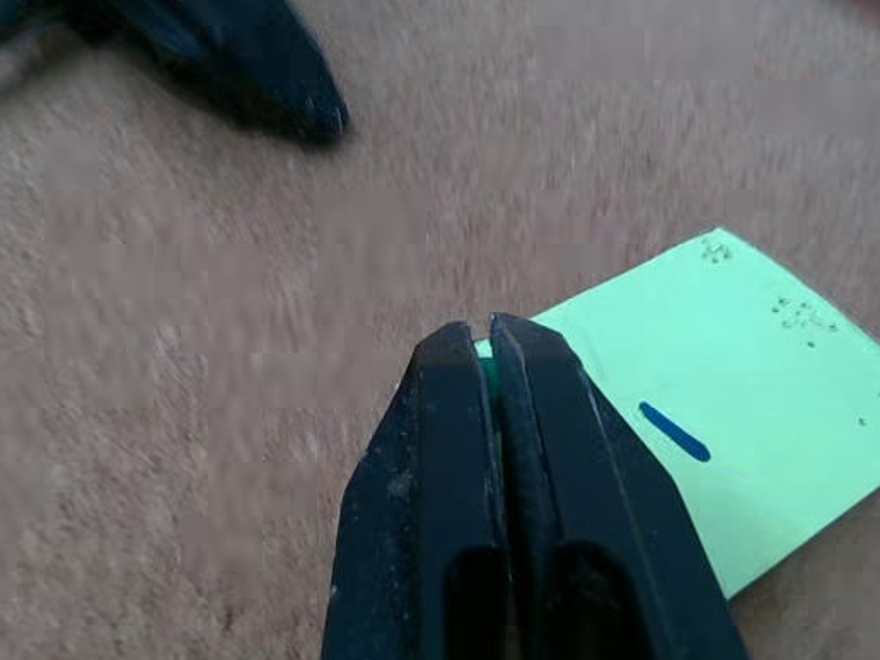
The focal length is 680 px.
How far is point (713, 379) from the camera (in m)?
0.12
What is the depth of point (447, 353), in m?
0.08
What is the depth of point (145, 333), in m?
0.13
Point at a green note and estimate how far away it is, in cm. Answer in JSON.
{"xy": [708, 335], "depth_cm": 12.1}
